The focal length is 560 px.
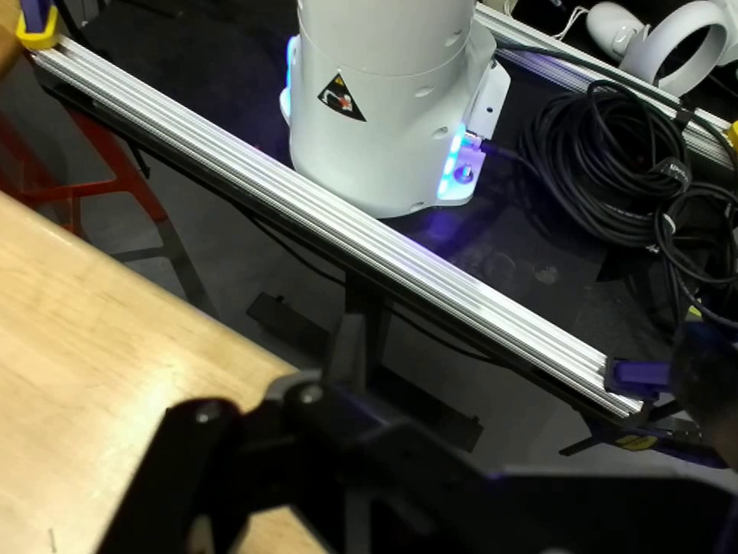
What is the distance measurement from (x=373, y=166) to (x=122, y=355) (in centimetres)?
20.7

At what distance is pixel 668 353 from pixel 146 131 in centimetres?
45.5

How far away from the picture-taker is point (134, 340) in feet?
1.022

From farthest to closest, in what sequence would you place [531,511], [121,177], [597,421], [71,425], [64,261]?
[121,177] > [597,421] > [64,261] > [71,425] > [531,511]

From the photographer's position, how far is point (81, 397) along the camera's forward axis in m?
0.299

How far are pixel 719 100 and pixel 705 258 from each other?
18.0cm

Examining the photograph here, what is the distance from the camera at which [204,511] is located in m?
0.086

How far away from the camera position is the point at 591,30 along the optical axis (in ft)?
1.827

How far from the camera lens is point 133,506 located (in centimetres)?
8.7

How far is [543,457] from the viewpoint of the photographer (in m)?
1.214

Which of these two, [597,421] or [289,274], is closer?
[597,421]

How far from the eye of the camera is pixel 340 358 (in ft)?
0.435

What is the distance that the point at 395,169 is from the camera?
1.355 feet

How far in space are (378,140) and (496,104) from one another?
93 mm

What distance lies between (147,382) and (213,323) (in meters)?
0.044

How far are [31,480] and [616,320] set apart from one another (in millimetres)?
393

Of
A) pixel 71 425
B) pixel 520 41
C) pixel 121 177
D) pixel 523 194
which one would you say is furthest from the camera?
pixel 121 177

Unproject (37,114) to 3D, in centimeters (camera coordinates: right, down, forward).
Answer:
(-88.1, -43.5, 159.2)

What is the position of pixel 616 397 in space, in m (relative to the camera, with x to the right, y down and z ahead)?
(0.172, 0.084, 0.378)

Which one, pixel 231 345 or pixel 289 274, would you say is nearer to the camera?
pixel 231 345

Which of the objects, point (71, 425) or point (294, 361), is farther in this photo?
point (294, 361)

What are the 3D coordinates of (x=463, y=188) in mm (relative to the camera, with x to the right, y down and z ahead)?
(77, -72, 454)

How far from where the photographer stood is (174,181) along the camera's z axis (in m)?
1.508
